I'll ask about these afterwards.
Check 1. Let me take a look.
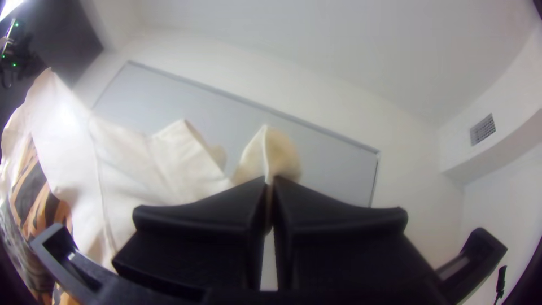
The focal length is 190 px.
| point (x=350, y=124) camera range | 101.2 cm. |
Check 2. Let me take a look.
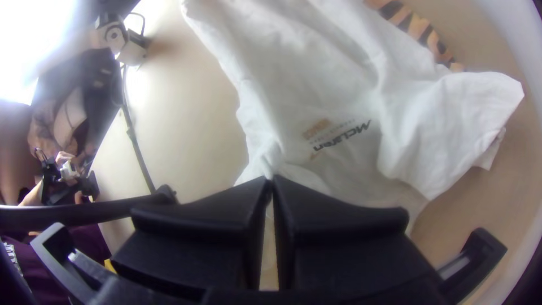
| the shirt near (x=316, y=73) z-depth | 22.3 cm. |
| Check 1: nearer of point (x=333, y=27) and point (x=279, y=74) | Point (x=333, y=27). |
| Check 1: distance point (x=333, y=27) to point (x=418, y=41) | 47.6 cm. |
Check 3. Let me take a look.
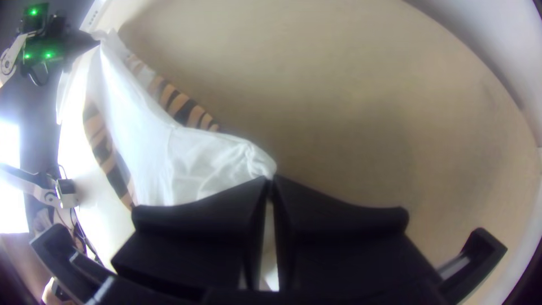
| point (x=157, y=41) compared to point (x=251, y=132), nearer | Point (x=251, y=132). |
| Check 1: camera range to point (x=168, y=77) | 105.6 cm. |
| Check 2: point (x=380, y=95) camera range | 18.0 cm. |
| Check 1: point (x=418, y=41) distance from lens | 70.2 cm. |
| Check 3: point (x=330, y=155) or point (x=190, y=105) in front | Point (x=330, y=155). |
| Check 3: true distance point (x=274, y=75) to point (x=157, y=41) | 20.0 cm. |
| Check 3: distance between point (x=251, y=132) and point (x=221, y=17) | 15.3 cm. |
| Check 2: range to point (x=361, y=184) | 19.1 cm. |
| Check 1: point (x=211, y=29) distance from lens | 117.6 cm. |
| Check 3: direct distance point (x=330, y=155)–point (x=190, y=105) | 15.6 cm. |
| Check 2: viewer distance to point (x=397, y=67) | 18.0 cm. |
